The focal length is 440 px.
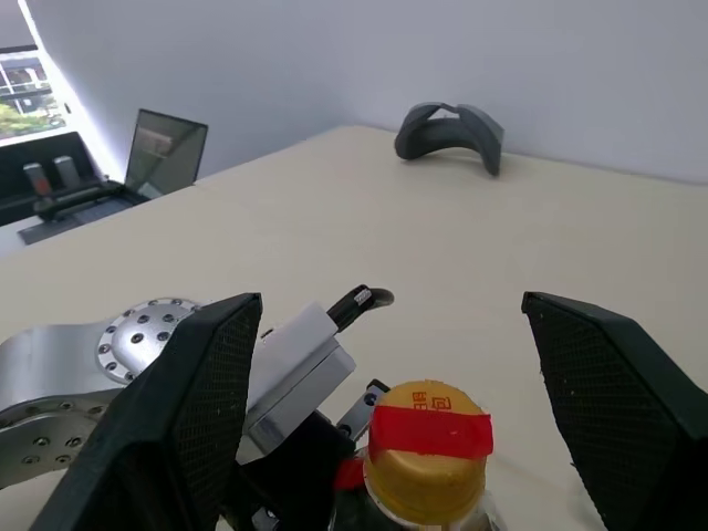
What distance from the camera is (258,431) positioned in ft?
0.43

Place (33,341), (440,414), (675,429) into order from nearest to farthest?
(675,429) → (440,414) → (33,341)

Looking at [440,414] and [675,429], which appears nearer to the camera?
[675,429]

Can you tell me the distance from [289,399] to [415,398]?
39 millimetres

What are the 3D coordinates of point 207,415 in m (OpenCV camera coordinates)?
(-0.023, 0.024, 0.069)

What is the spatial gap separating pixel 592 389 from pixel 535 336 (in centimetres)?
2.6

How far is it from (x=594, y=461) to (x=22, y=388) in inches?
7.89

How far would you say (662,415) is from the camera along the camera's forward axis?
0.199ft

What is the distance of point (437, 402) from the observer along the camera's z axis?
124 millimetres

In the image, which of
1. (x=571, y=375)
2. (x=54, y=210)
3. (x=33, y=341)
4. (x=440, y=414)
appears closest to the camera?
(x=571, y=375)

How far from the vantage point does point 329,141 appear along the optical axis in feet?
2.68

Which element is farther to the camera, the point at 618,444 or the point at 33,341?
the point at 33,341

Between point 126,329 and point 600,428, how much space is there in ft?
0.63

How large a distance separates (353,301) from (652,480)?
122 millimetres

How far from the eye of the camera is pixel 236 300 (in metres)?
0.09

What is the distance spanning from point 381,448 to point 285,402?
3.6 centimetres

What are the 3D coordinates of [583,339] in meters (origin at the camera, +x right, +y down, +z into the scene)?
(0.042, 0.013, 0.078)

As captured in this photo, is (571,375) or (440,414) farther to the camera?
(440,414)

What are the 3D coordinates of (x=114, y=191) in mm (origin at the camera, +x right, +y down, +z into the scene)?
(-544, -175, 990)

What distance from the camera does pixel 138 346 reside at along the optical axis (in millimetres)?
190

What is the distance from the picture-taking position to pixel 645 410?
6.4 cm

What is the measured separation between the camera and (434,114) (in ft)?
2.27

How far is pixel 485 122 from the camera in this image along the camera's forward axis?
1.949 ft
